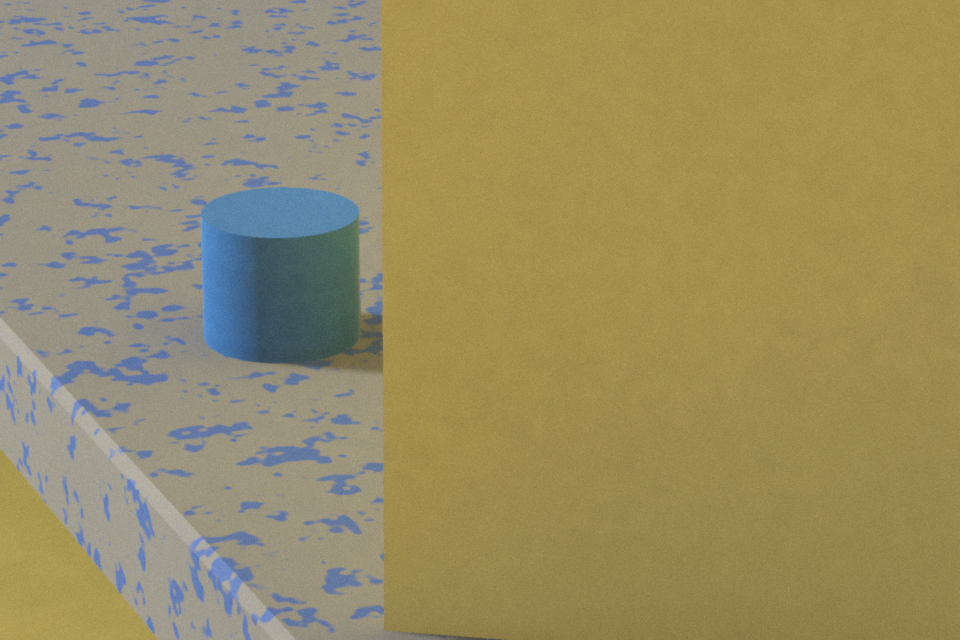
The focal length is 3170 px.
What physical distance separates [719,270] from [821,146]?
25mm

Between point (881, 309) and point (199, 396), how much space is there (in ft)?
0.56

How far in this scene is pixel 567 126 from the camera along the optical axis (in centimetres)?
48.0

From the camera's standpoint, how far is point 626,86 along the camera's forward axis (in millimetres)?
476

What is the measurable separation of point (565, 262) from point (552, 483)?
0.04 meters

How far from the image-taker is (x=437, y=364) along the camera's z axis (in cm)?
49.7

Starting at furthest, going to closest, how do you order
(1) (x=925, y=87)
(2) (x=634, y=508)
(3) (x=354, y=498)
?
(3) (x=354, y=498) > (2) (x=634, y=508) > (1) (x=925, y=87)

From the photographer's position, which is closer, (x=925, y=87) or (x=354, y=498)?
(x=925, y=87)

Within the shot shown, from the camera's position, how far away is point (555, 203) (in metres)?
0.48

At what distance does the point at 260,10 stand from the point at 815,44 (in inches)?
16.59

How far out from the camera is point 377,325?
64.5 cm

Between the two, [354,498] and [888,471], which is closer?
[888,471]

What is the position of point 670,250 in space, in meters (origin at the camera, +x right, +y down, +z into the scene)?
(0.029, -0.011, 0.484)

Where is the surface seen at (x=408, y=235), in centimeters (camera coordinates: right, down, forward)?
(-1.1, -1.3, 49.0)

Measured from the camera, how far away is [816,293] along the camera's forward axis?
0.48 m

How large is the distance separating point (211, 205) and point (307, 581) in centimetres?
12.5

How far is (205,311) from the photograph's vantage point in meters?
0.63

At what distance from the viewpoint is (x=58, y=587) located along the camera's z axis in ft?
8.51

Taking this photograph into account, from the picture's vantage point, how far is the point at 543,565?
1.660 feet

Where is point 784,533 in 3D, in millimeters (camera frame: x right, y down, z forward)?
(48, 34, 497)

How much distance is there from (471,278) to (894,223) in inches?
2.58

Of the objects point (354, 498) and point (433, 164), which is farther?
point (354, 498)

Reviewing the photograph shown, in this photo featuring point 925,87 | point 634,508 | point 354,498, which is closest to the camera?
point 925,87
